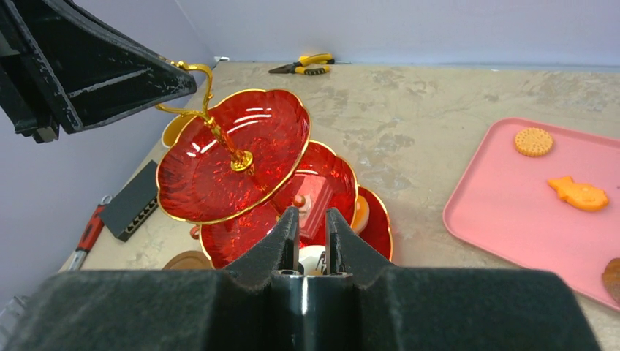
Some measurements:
Does the spot at pixel x=469, y=178 appear deeper in the image than the spot at pixel x=482, y=262? Reply YES or NO. Answer: YES
How far is the spot at pixel x=160, y=148 from me, looking through this camera (inches)? Round it. Digits only. Answer: 30
In terms of distance from the camera, does the spot at pixel x=62, y=64 exceed the spot at pixel x=257, y=20? Reply YES or NO. Answer: NO
Please compare the spot at pixel x=540, y=88 and the spot at pixel x=55, y=258 and say which is nearer to the camera. Answer: spot at pixel x=540, y=88
Find the distance between the spot at pixel x=482, y=262 and the spot at pixel x=62, y=64. Measure in inches. Round it. Digits only. Answer: 18
